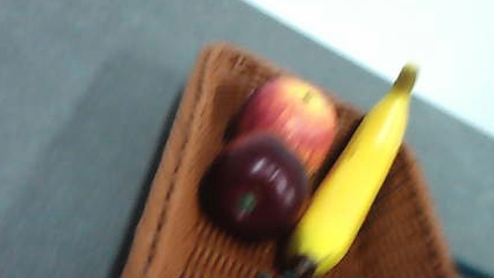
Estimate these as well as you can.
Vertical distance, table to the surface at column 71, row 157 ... 0.0 cm.
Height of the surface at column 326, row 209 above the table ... 4.9 cm.
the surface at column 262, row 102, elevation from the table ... 6.6 cm.
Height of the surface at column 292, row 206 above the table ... 4.9 cm.
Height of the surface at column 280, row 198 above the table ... 5.2 cm.
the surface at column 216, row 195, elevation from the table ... 3.2 cm.
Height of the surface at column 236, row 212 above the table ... 3.1 cm.
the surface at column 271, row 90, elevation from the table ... 7.3 cm.
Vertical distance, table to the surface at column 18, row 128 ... 0.0 cm.
